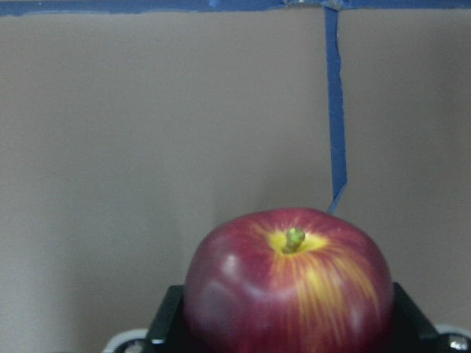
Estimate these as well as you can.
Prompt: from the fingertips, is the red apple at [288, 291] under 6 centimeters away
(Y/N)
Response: Y

